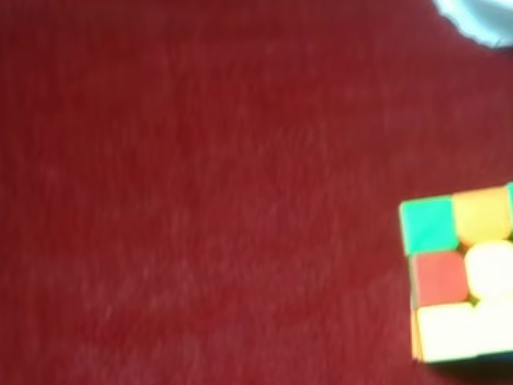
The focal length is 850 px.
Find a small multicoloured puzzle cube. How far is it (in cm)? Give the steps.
Location: (494, 274)
Endpoints: (481, 190), (504, 356)
Size in the image = sqrt((504 - 481)^2 + (356 - 190)^2) = 168 px
Real size: about 5.5 cm
Depth = focal length * real size / size in the image = 850 * 5.5 / 168 = 27.8 cm
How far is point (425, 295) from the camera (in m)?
0.278
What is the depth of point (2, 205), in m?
0.350
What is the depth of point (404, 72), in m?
0.347
